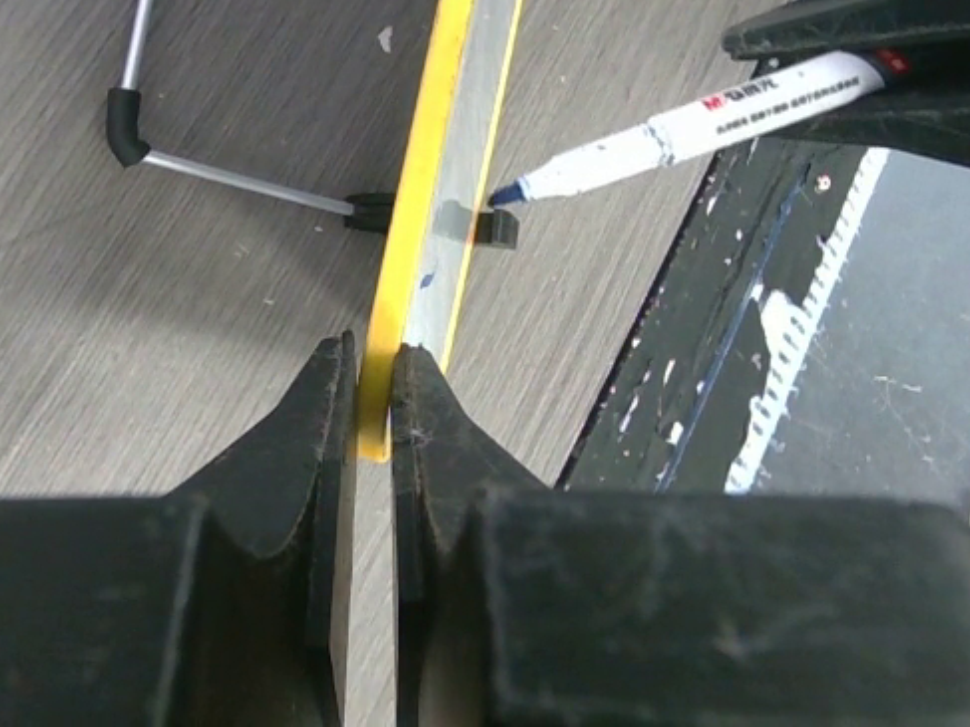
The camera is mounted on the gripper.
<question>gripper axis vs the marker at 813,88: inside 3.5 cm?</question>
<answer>No</answer>
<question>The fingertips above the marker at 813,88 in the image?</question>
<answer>No.</answer>
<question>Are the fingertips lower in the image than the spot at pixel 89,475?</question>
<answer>No.</answer>
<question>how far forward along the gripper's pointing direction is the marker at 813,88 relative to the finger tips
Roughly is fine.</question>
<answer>Looks like 5 cm.</answer>
